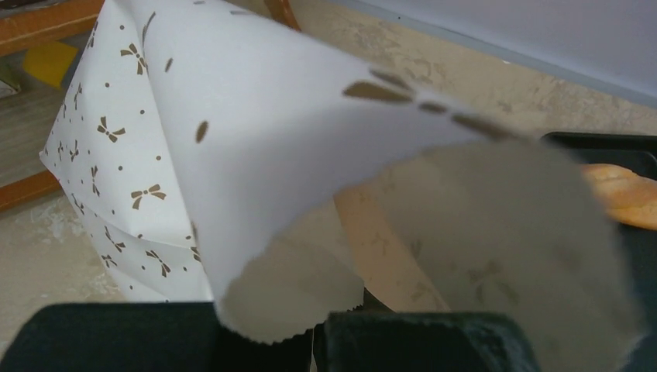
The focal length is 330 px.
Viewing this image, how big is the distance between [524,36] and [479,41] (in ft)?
0.189

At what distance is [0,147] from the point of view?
13.24 inches

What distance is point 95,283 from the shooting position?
0.333 meters

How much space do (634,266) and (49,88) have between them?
0.749 metres

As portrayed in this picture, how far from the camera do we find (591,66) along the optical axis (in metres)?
0.478

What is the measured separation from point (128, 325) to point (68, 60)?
40.6 centimetres

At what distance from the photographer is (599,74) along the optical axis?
487mm

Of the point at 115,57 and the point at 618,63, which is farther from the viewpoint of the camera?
the point at 618,63

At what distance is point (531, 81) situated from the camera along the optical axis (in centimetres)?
47.1

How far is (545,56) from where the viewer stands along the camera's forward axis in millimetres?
473

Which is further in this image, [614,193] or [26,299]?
[614,193]

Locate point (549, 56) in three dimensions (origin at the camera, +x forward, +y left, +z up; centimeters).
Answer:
(47.2, -31.0, 19.1)

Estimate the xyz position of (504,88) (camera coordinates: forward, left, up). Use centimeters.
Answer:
(46.1, -23.9, 14.0)

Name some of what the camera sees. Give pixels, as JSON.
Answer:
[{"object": "paper bag", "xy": [117, 155]}]

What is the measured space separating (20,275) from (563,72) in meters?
0.711

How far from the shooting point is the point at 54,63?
0.324 metres

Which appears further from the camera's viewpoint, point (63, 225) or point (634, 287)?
point (634, 287)

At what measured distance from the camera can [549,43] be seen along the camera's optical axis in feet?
1.486
